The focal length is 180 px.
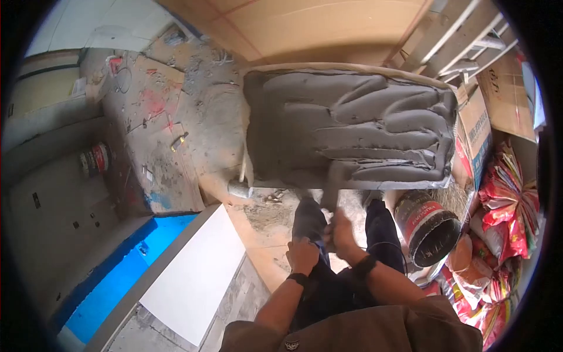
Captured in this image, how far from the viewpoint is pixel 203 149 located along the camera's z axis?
3.193 ft

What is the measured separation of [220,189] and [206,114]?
1.438ft

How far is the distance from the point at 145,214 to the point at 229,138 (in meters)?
1.081

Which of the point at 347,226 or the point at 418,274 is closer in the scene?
the point at 347,226

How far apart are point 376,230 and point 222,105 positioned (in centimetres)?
93.4

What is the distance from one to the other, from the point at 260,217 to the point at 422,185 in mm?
861

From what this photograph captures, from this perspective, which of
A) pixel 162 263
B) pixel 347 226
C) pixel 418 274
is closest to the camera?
pixel 347 226

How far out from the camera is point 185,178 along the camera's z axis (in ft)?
3.436

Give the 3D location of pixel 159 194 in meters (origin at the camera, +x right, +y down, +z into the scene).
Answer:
(-0.862, 0.165, 1.146)

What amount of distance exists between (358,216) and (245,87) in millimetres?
857

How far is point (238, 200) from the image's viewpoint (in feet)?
3.395

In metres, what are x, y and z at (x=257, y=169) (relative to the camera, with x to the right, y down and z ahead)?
(-0.056, -0.009, 0.580)

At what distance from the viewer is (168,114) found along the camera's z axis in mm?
926

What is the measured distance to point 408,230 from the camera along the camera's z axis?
65.4 cm

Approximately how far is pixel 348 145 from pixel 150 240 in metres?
1.744

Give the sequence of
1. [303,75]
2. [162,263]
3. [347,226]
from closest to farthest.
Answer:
[347,226], [303,75], [162,263]

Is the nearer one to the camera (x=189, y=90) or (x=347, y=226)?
(x=347, y=226)

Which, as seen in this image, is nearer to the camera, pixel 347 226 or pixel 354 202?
pixel 347 226

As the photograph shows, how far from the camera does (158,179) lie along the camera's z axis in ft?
3.632

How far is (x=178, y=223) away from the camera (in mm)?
1200

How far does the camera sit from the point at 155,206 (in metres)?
1.191

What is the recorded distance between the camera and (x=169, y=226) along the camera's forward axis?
1.225 metres

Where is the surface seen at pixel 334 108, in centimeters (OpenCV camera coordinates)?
(16.9, -18.3, 47.5)
